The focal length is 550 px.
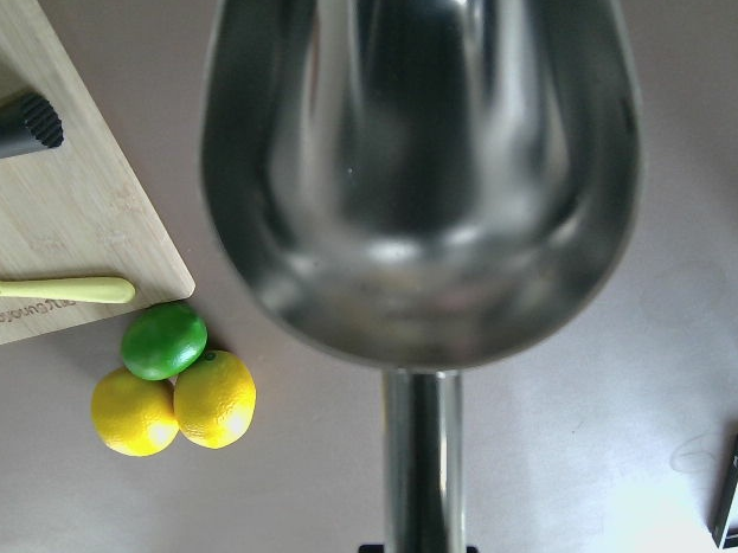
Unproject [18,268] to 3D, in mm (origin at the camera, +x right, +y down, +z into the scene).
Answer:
(-246, -6, 385)

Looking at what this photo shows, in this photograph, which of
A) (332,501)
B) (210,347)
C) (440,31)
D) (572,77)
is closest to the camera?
(440,31)

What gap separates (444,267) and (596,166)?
0.078 m

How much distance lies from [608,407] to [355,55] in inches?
18.82

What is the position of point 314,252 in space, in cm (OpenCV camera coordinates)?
(-1.7, -0.7, 17.0)

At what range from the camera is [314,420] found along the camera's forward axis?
52.1 cm

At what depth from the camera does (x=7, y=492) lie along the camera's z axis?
22.09 inches

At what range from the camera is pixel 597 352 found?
488 millimetres

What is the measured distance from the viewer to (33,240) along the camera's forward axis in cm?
37.4

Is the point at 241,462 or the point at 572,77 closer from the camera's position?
the point at 572,77

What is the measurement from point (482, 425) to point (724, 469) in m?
0.297

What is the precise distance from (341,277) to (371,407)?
0.368 meters

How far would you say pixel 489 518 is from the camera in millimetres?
635

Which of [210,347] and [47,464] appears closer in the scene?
[210,347]

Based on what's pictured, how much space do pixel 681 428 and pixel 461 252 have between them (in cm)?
51.2

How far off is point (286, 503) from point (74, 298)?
33.2 centimetres

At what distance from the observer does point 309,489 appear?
1.916ft

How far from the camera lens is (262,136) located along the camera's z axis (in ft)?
0.581

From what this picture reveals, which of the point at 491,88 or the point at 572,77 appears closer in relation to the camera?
the point at 491,88

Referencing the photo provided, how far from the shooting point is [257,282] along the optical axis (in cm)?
17.4

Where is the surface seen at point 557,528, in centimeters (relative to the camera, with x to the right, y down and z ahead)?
(22.6, 30.4, 65.6)

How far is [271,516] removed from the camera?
61.0cm

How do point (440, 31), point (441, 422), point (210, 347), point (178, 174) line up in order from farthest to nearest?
point (210, 347) > point (178, 174) > point (440, 31) > point (441, 422)
